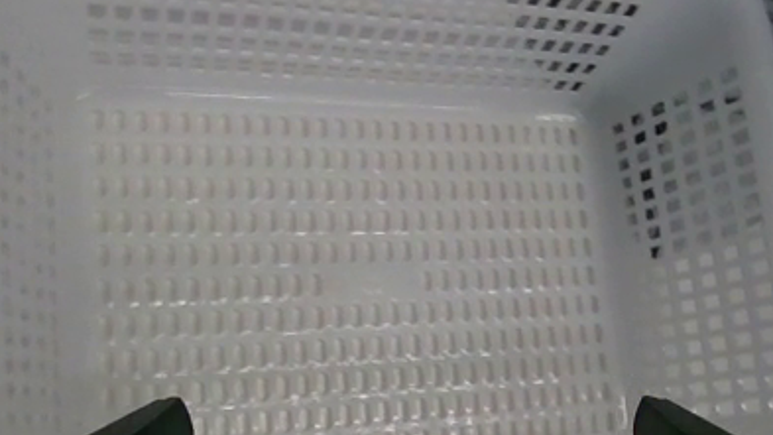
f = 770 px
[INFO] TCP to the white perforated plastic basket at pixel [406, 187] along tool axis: 22.0 cm
